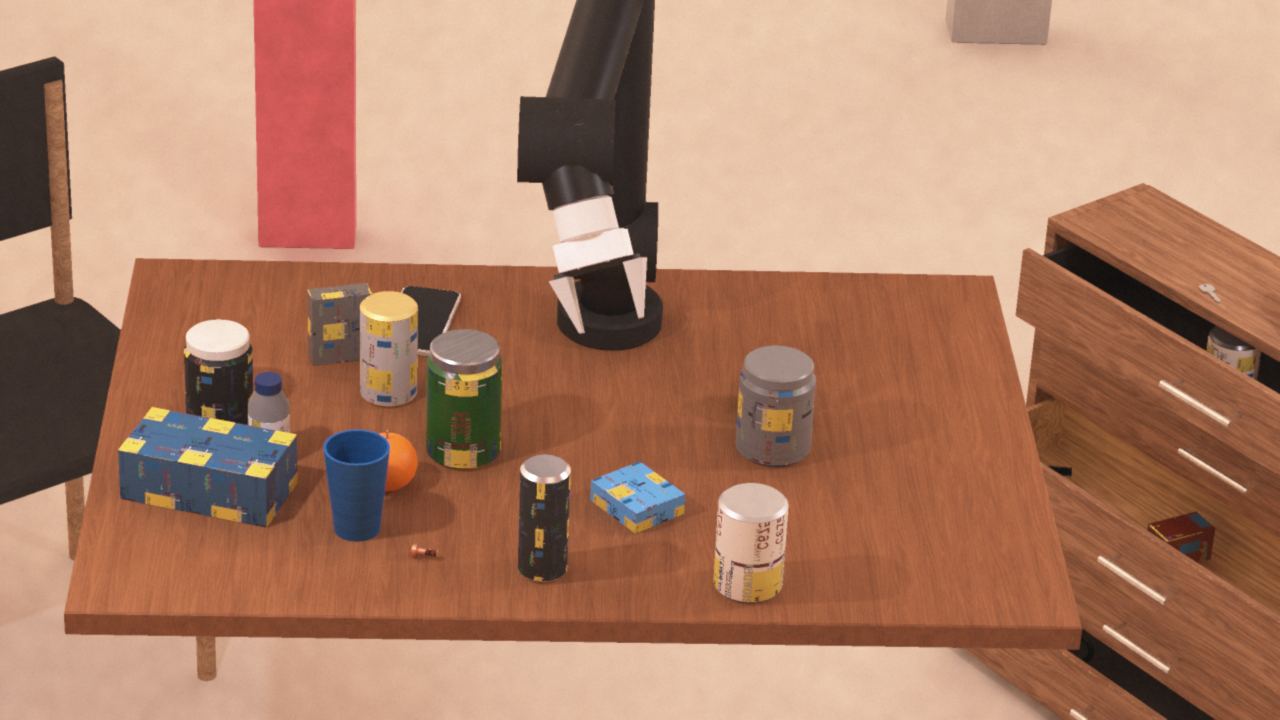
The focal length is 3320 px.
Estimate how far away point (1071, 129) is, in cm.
657.8
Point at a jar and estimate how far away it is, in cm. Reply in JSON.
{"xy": [218, 371], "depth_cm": 372.7}
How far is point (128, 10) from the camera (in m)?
6.87
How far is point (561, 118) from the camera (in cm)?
363.8
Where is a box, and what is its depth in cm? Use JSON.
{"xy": [335, 323], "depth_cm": 389.0}
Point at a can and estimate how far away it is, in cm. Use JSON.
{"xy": [544, 518], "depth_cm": 350.0}
